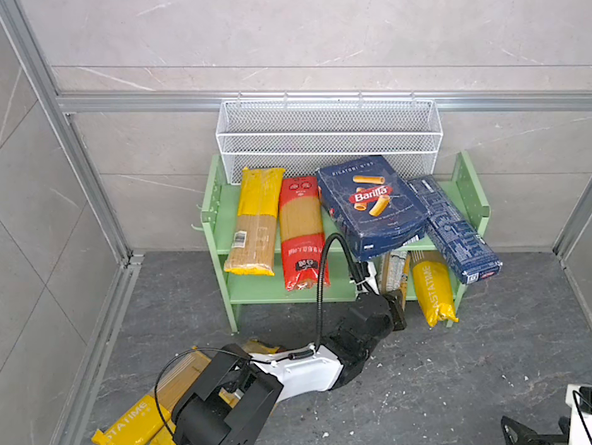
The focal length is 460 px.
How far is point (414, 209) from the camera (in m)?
0.82
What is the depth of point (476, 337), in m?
1.06
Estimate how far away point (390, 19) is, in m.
0.83
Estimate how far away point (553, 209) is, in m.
1.17
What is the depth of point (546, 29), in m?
0.85
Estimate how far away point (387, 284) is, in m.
0.92
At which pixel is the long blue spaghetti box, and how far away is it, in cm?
(473, 261), 78.2 cm
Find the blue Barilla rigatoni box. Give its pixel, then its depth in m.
(380, 210), 0.834 m
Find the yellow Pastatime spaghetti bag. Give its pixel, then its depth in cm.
(433, 283), 94.2 cm
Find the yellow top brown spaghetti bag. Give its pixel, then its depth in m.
(255, 239), 0.826 m
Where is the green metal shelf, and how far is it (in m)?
(474, 203), 0.823 m
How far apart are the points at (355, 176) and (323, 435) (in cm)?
51.0
